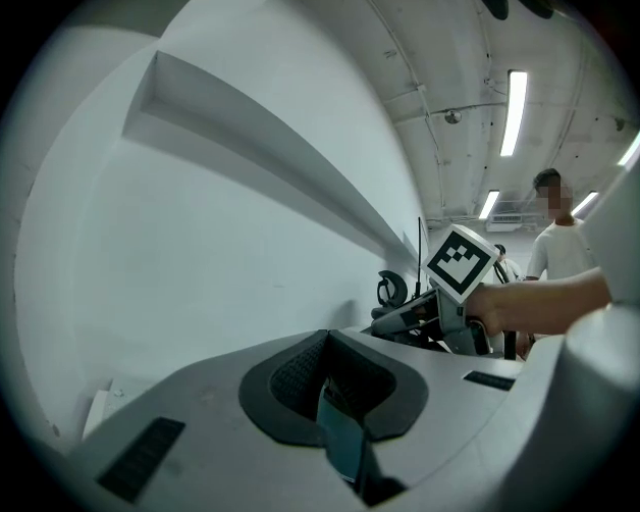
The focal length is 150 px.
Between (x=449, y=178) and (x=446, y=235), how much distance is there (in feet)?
11.369

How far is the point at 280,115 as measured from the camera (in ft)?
1.040

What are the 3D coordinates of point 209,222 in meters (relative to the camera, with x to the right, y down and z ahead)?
(-0.290, -0.087, 0.351)

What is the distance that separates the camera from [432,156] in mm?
1766

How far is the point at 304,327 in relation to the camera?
1.947 ft

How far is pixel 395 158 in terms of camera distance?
1244 mm

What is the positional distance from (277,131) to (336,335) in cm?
50.1

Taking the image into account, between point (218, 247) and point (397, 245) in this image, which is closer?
point (218, 247)

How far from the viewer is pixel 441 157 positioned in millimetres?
1871

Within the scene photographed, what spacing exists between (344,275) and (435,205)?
3514 mm

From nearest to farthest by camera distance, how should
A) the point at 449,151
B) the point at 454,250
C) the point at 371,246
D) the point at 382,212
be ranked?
the point at 454,250, the point at 382,212, the point at 371,246, the point at 449,151

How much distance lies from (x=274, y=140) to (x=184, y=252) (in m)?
0.401

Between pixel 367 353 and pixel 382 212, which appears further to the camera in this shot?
pixel 382 212

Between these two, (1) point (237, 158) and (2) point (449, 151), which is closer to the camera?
(1) point (237, 158)

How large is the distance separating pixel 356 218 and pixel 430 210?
3.487 meters

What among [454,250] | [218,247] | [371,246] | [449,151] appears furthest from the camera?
[449,151]

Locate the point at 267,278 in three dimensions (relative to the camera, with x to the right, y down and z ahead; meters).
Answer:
(-0.170, 0.074, 0.483)

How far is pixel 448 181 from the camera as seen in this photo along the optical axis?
2.298 metres

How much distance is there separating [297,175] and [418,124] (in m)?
2.023

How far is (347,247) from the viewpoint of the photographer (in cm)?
82.7

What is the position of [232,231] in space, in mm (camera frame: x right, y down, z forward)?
(-245, -70, 399)

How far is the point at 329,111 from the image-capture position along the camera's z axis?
0.476 metres

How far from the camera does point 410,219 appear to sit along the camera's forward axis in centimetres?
153.9
